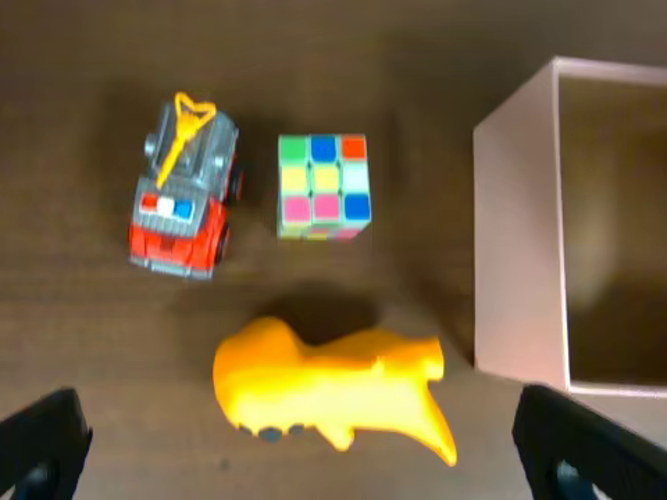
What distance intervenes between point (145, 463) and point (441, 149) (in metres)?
0.314

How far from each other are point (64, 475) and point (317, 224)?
21.4 cm

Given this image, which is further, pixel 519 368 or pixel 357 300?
pixel 357 300

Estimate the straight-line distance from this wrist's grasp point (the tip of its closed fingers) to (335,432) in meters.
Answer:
0.212

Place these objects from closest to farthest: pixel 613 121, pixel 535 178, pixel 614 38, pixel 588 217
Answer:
pixel 535 178, pixel 613 121, pixel 588 217, pixel 614 38

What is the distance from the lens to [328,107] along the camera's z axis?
0.355 m

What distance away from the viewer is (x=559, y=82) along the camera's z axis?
28.8cm

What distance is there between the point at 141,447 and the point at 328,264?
0.179m

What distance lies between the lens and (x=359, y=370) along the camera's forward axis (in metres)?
0.257

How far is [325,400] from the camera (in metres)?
0.259

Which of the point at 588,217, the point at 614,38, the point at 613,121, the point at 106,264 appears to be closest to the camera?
the point at 106,264

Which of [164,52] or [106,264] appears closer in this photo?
[106,264]

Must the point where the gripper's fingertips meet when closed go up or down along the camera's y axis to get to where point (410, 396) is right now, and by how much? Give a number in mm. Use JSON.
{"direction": "down", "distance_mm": 52}

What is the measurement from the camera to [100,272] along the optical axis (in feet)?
1.009

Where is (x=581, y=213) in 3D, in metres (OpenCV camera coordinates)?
(0.197, -0.029, 0.370)

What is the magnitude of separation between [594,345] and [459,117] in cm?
20.4

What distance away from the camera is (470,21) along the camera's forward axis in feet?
1.272

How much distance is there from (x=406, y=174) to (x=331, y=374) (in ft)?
0.564

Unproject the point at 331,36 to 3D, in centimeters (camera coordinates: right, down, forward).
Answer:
(-0.2, -17.3, 36.6)

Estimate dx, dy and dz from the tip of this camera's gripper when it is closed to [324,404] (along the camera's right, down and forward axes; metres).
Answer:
(0.001, 0.055, 0.165)

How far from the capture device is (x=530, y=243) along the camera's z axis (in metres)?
0.268

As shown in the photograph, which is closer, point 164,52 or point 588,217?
point 164,52

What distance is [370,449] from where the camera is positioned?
316 mm

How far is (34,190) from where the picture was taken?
0.310 meters

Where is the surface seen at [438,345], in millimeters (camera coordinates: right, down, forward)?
(64, 59, 283)

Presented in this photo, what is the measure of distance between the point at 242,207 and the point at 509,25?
0.277 m

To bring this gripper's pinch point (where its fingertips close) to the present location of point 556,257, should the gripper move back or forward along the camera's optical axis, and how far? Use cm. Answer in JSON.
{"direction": "forward", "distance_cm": 14.7}
